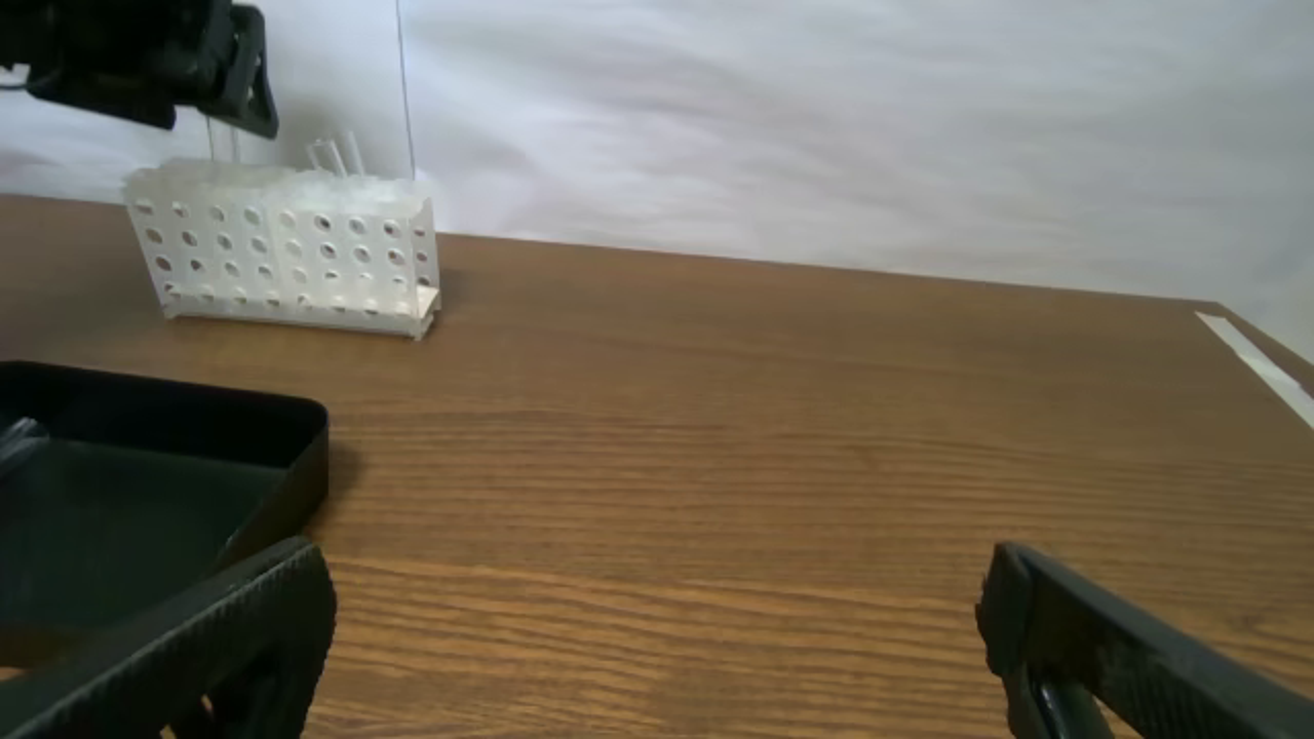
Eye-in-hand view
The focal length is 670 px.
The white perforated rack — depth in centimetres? 43.2 cm
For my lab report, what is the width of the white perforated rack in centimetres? 10.3 cm
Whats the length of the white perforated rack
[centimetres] 18.5 cm
